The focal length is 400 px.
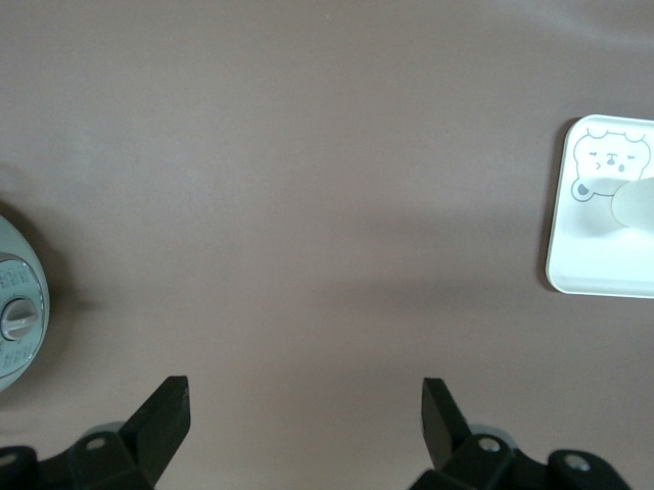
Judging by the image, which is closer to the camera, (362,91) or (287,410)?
(362,91)

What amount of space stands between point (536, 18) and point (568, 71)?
0.241 ft

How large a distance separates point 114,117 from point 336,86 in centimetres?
25.3

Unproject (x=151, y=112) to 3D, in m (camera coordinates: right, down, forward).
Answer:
(-0.201, -0.154, 0.443)

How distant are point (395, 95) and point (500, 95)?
127 mm

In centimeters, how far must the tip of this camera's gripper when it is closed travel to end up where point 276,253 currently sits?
32.2

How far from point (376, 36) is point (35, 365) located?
1.841ft

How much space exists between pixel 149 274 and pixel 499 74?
47.9cm

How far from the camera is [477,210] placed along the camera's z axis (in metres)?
0.489

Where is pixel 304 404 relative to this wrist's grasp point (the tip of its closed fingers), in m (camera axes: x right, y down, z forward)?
(-0.023, 0.137, 0.341)

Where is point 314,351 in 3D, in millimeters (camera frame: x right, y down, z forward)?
(-20, 128, 497)

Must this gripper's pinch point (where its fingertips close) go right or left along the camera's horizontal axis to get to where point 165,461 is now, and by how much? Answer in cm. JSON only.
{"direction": "left", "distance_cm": 4.3}

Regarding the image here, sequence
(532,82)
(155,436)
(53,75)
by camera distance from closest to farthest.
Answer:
(155,436), (53,75), (532,82)

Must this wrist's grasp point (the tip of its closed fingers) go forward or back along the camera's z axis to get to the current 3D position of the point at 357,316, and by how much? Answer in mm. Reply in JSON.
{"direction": "forward", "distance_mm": 331}

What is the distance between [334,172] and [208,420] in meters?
0.347

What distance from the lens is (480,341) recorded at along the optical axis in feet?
1.683

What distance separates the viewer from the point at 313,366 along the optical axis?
50.0 cm

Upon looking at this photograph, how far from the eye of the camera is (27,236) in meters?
0.450

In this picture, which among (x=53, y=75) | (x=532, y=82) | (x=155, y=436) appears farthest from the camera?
(x=532, y=82)

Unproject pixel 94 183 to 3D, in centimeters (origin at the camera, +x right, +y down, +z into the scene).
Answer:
(-26.9, -7.6, 44.8)

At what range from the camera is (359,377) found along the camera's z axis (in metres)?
0.506

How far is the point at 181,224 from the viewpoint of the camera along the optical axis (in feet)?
1.518

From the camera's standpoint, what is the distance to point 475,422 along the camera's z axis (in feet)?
1.732

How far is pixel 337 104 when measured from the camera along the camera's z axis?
458 mm

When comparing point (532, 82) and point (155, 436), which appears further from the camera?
point (532, 82)

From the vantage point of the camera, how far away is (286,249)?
47.7 centimetres

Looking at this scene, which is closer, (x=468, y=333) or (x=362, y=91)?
(x=362, y=91)
